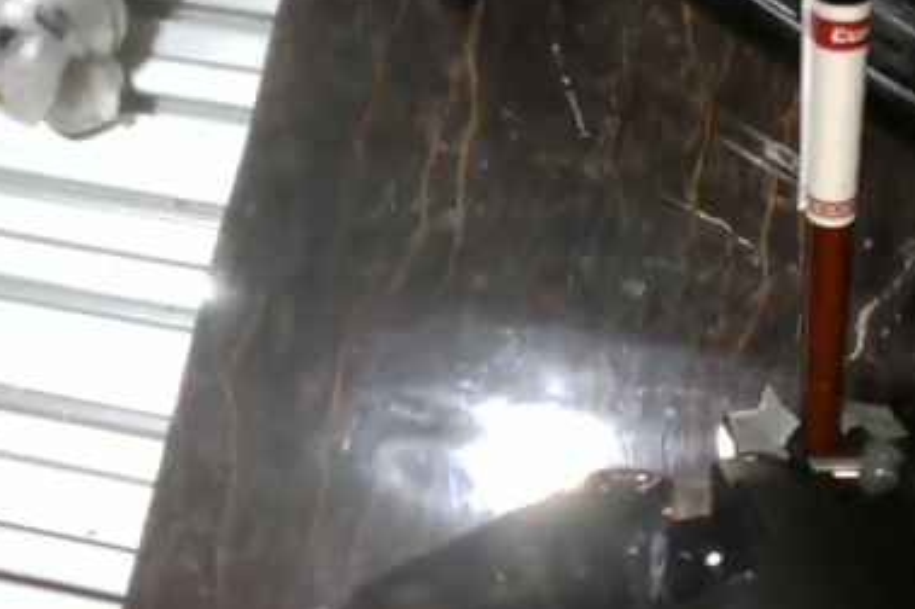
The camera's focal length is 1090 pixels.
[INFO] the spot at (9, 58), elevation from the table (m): 0.055
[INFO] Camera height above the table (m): 0.451
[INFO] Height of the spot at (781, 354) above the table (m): 0.000
